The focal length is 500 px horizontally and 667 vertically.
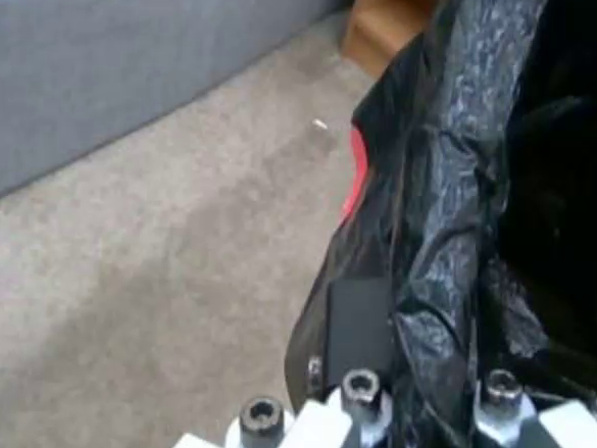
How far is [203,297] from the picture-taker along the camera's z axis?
0.558 m

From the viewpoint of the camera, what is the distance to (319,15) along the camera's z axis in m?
0.938

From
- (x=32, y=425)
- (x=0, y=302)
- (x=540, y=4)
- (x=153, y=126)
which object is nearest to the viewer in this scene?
(x=540, y=4)

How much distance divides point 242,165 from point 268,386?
0.258 metres

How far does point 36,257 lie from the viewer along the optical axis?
524 mm

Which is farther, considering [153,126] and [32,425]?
[153,126]

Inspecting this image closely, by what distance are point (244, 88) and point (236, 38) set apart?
6.2cm

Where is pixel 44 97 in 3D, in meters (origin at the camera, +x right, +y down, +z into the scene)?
(-0.250, -0.093, 0.531)

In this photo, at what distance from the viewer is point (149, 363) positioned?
0.497 m

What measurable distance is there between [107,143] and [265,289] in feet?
0.770

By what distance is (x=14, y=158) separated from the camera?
1.765ft

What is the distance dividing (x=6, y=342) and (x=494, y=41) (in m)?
0.480

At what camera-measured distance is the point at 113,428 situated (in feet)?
1.485

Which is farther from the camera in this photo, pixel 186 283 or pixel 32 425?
pixel 186 283

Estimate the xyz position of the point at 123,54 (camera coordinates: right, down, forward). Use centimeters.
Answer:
(-19.1, -14.0, 58.7)

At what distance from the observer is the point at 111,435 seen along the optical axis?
44.8 cm

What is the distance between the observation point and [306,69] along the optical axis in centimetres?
88.3

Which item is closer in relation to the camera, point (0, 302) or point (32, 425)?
point (32, 425)

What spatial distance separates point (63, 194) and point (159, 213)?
10.0 cm

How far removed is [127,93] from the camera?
619 mm

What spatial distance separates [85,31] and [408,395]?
52.7 cm

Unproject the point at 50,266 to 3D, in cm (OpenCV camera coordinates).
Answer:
(-24.5, 3.3, 52.3)

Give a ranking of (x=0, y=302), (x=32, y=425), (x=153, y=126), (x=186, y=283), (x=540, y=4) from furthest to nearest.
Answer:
(x=153, y=126)
(x=186, y=283)
(x=0, y=302)
(x=32, y=425)
(x=540, y=4)
